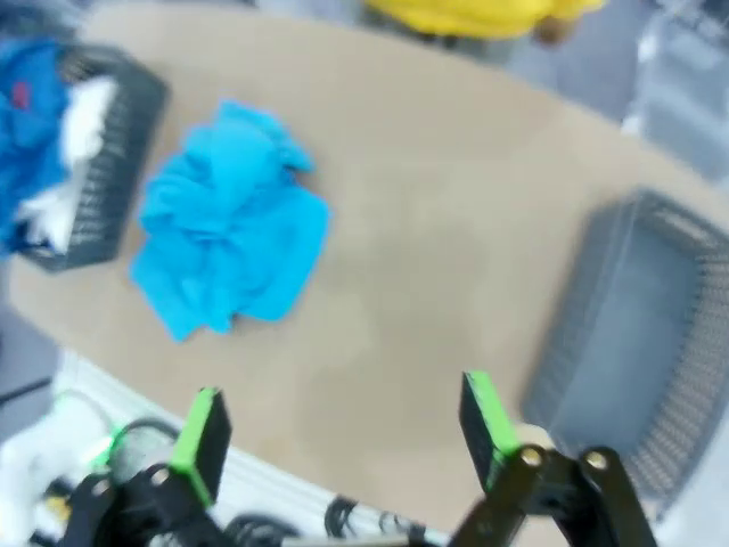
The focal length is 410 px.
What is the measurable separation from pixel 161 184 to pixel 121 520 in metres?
0.450

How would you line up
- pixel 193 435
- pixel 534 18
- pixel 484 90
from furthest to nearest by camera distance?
pixel 534 18 → pixel 484 90 → pixel 193 435

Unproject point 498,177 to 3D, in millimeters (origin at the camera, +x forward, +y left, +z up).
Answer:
(467, -160, 126)

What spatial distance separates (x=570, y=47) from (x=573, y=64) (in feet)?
0.243

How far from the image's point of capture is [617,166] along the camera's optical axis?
0.447m

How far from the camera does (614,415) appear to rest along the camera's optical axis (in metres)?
0.466

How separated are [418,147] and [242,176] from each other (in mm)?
209

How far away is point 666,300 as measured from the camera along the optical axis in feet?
1.465

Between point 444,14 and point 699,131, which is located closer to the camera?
point 444,14

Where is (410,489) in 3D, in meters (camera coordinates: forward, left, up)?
(0.510, -0.062, -0.279)

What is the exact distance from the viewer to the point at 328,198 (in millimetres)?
492

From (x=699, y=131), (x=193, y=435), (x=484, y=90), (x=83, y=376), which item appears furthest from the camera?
(x=699, y=131)

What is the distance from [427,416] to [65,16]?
2.484 metres

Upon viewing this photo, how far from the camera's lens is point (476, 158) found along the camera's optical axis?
0.468 m

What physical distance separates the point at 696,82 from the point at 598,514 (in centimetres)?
188.7

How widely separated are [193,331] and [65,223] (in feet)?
0.745

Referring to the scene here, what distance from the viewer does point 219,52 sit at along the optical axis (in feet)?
1.621

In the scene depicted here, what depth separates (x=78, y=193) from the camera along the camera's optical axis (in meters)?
0.411

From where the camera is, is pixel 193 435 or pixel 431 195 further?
pixel 431 195

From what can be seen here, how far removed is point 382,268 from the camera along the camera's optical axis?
491mm

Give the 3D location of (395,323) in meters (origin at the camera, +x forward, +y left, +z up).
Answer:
(0.494, -0.037, -0.048)

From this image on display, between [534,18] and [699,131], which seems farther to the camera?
[699,131]

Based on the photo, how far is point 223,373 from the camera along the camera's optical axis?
52.7 cm
